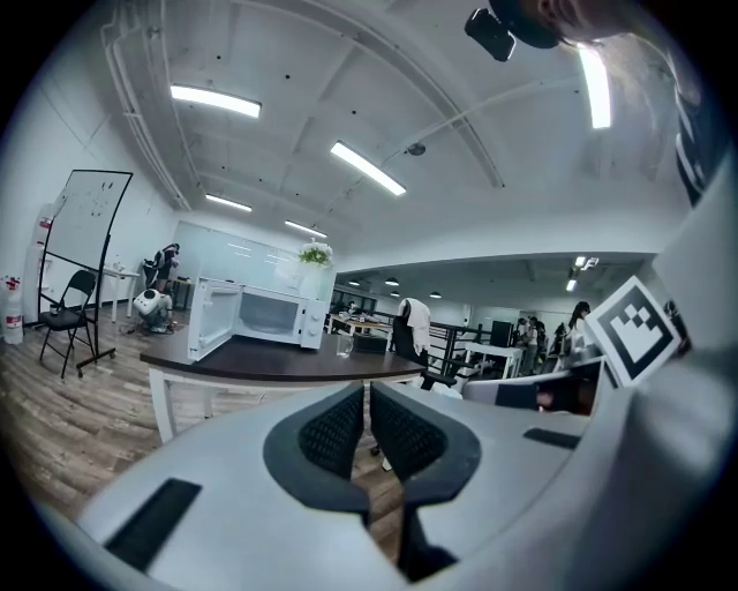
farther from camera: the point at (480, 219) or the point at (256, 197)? the point at (256, 197)
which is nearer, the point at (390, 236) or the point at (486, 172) the point at (486, 172)
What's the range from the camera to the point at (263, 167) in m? 3.17 m
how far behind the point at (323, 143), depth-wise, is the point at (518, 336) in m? 0.84 m
